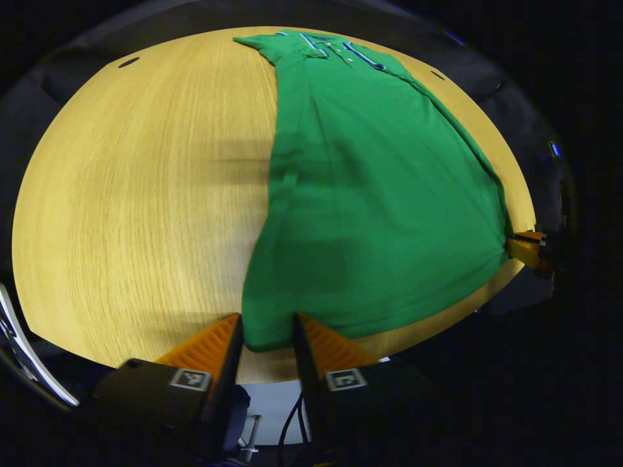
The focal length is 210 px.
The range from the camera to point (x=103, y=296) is 94 mm.
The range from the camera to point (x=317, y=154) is 157 mm.
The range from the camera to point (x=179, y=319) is 113 mm.
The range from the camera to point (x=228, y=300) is 126 mm.
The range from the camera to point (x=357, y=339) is 141 mm.
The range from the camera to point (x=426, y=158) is 187 mm.
